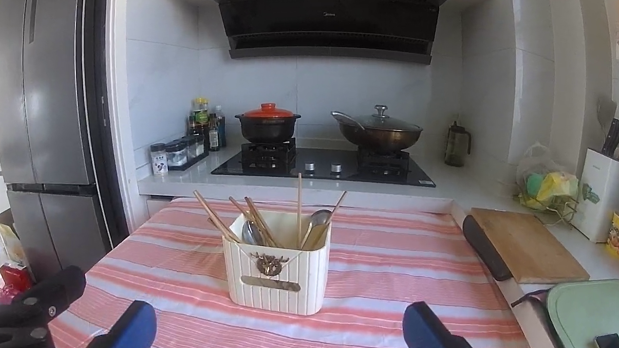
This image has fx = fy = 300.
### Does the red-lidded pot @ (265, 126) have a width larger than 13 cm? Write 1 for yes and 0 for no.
1

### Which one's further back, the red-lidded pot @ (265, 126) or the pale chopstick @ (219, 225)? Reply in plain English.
The red-lidded pot is farther.

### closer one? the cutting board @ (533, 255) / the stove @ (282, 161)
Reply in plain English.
It's the cutting board.

